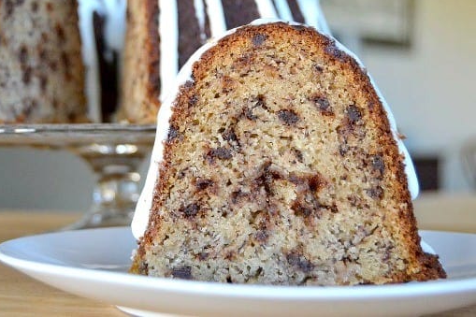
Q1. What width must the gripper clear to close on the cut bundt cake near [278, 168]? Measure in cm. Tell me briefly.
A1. Maybe 10.0 centimetres.

